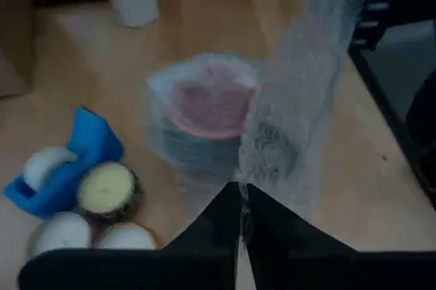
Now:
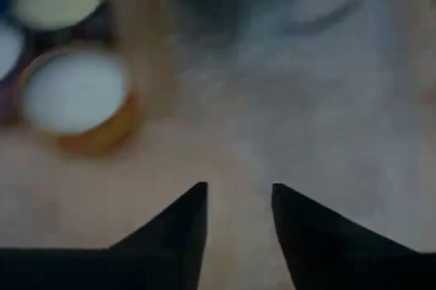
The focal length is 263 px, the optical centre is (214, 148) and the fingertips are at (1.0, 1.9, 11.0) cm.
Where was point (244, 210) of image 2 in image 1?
out of view
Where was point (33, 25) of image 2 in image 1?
[96, 210]
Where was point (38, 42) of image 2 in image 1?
[98, 221]
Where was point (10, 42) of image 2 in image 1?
[82, 227]
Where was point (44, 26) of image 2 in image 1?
[102, 210]
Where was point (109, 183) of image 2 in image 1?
out of view
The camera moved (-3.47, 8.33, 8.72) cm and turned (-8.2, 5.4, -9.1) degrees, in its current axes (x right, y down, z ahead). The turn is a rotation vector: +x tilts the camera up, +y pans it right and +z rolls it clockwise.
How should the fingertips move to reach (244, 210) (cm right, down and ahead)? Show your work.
Match in image 1: out of view, so can't triangulate
Depth ~ 17.0 cm
Right of the camera = (x - centre x) * depth / focal length = (244 - 214) * 17.0 / 263 = 1.9 cm
Down from the camera = (y - centre y) * depth / focal length = (210 - 148) * 17.0 / 263 = 4.0 cm
Offset = (right, down, depth) - fingertips = (1.9, 4.0, 17.0) - (1.0, 1.9, 11.0) = (0.9, 2.1, 6.0) cm
Would closing now pinch that exact spot? no
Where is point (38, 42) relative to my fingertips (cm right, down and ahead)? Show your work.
Match in image 1: (98, 221)
Lens distortion: small
Without the rotation = (98, 221) rotated by (8.2, -5.4, 9.1) degrees = (63, 163)
Parallax in y = 163 - 42 = 121 px
Pixels from centre = 163 - 148 = 15 px
Depth = (focal length * move down - pixels from centre * move ahead) / parallax = (263 * 8.33 - 15 * 8.72) / 121 = (2190.79 - 130.8) / 121 = 2059.99 / 121 = 17.0 cm
Right of the camera = (x - centre x) * depth / focal length = (38 - 214) * 17.0 / 263 = -11.4 cm
Down from the camera = (y - centre y) * depth / focal length = (42 - 148) * 17.0 / 263 = -6.9 cm
Offset = (right, down, depth) - fingertips = (-11.4, -6.9, 17.0) - (1.0, 1.9, 11.0) = (-12.4, -8.8, 6.0) cm
Would closing now pinch that exact spot? no
